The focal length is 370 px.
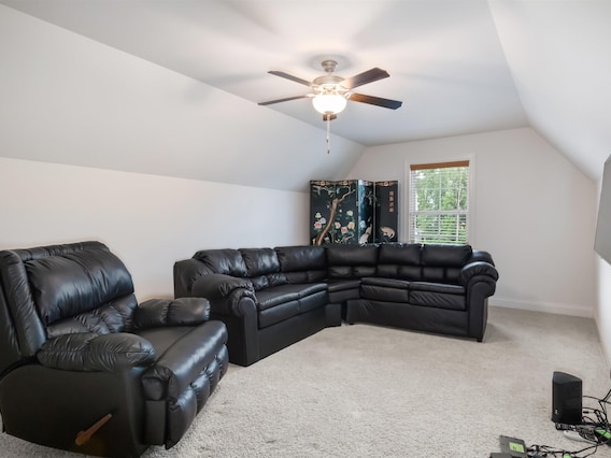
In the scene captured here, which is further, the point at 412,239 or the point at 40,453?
the point at 412,239

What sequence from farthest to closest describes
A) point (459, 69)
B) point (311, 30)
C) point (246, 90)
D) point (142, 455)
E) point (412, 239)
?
point (412, 239)
point (246, 90)
point (459, 69)
point (311, 30)
point (142, 455)

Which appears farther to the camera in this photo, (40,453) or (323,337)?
(323,337)

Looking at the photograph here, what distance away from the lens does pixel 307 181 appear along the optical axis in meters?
6.13

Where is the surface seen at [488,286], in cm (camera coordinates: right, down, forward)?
(193, 61, 380)

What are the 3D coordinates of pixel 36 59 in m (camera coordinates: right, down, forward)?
(-1.83, -1.15, 2.54)

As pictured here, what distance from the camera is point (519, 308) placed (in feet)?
17.0

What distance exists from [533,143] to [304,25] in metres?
4.15

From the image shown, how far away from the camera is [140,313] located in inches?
109

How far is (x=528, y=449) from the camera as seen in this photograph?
6.61 ft

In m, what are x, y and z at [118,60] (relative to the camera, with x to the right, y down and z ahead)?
(-1.43, -1.29, 2.84)

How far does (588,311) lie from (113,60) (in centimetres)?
603

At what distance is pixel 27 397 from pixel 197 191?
2.91 metres

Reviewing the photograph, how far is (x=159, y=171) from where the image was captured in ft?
13.4

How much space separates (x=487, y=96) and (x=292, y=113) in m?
2.19

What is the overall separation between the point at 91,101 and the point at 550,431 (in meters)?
4.03

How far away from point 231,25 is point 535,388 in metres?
3.42

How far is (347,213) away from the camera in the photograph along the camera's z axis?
592cm

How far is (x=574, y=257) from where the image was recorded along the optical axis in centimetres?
482

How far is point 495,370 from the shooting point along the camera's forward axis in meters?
3.09

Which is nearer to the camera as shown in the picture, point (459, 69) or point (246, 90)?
point (459, 69)

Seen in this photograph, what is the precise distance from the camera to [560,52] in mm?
1942

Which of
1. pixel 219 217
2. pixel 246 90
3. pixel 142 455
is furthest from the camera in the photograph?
pixel 219 217
